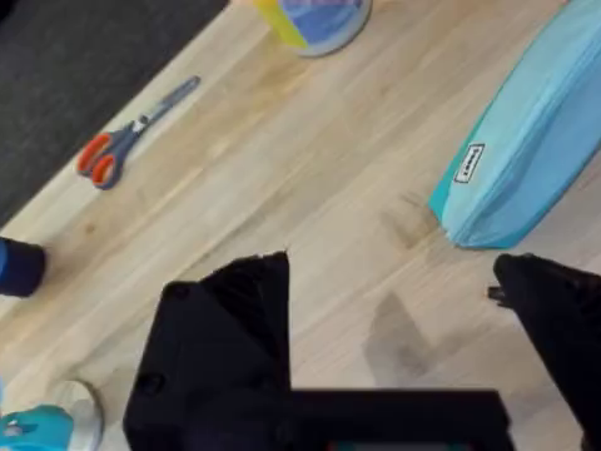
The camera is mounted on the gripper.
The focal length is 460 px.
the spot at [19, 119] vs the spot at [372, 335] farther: The spot at [19, 119]
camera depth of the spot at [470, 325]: 370 mm
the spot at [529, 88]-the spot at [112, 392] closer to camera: The spot at [529, 88]
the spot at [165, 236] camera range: 532 mm
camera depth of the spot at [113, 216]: 579 mm
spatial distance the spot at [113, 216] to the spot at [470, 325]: 441 mm
